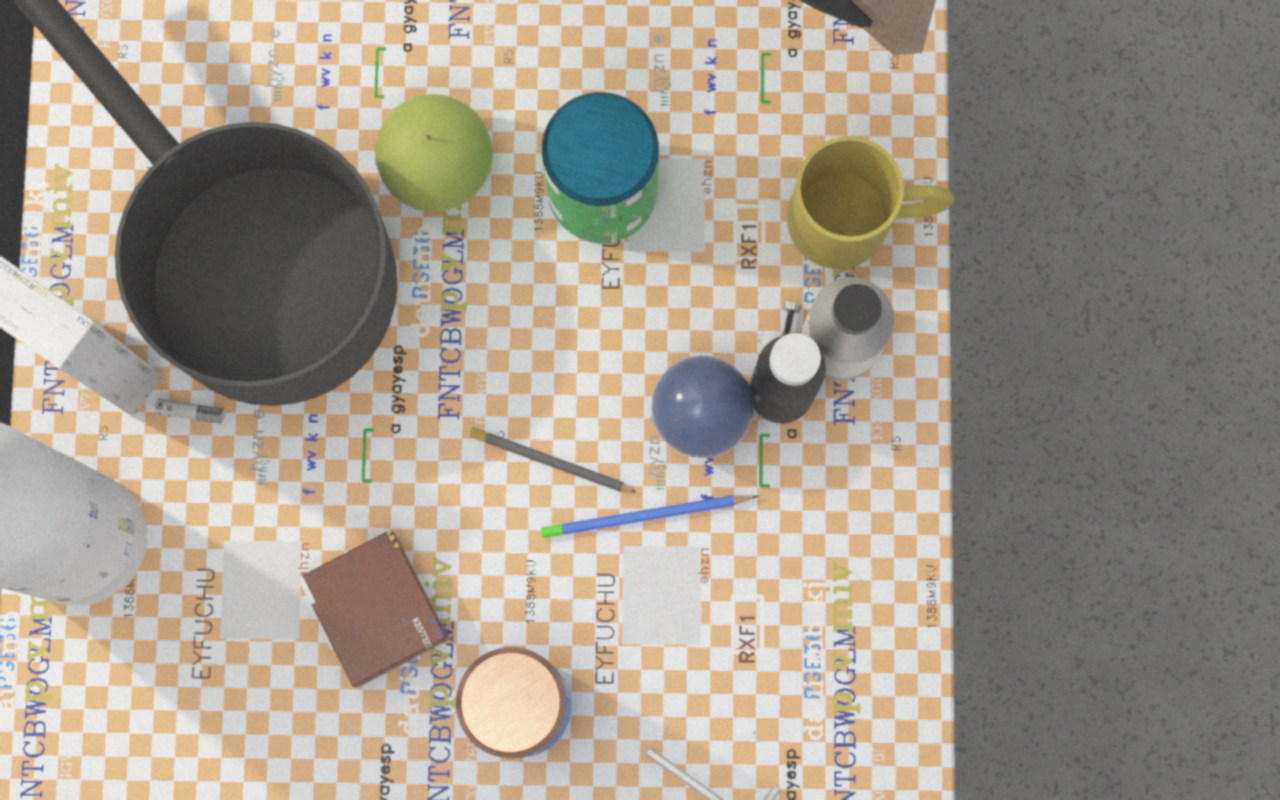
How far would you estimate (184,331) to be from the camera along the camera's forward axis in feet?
4.756

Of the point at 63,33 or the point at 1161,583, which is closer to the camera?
the point at 63,33

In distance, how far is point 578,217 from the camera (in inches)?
55.14

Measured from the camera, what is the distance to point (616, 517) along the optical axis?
1428 mm

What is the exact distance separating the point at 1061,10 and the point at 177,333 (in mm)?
1176

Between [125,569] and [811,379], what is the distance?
0.456m

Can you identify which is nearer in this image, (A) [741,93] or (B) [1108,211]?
(A) [741,93]

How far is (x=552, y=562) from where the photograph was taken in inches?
56.31

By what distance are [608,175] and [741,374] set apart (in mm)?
158

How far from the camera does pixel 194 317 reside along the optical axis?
1.451m

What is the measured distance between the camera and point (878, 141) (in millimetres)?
1476

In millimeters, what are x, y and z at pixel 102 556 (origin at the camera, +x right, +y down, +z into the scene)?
(-329, 96, 1331)

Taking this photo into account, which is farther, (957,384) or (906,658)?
(957,384)

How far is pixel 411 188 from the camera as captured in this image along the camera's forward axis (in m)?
1.411

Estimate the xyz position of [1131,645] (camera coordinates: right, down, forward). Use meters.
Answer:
(0.491, 0.245, 2.176)

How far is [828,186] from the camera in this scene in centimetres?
146.7

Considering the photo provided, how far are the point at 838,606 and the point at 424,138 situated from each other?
1.333 ft
